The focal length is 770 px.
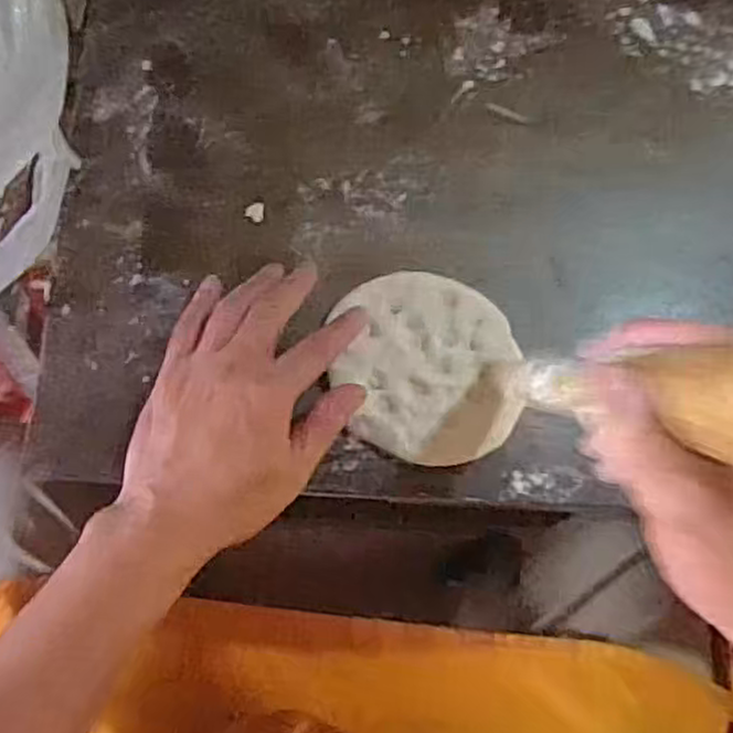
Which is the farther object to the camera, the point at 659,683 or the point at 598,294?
the point at 659,683

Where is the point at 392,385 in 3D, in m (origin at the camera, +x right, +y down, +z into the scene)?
(0.012, 0.009, 0.438)

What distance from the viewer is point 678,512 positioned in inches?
10.92

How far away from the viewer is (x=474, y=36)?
0.517 m

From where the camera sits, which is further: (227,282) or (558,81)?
(558,81)

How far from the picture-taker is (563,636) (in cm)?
59.6

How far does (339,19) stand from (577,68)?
6.26 inches

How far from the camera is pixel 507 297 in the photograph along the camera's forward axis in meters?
0.474

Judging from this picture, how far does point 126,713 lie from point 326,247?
325mm

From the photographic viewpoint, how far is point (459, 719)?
22.05 inches

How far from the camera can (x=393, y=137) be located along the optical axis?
48.9cm

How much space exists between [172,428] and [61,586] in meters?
0.092

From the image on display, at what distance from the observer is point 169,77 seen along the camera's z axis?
0.481 meters

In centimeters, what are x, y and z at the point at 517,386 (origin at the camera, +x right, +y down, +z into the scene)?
(8.0, 1.0, 44.7)

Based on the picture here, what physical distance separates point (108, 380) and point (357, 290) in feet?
0.499

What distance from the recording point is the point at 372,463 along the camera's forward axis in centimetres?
43.9

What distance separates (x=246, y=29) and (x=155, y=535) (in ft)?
1.107

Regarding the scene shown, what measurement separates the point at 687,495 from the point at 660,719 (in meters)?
0.337

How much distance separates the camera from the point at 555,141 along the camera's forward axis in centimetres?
50.2

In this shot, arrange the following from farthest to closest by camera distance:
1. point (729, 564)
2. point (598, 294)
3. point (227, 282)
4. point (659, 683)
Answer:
point (659, 683), point (598, 294), point (227, 282), point (729, 564)

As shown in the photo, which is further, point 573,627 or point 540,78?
point 573,627

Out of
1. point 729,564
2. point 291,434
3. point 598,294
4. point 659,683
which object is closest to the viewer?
point 729,564

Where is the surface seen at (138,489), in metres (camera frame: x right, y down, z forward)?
(-0.116, 0.061, 0.380)
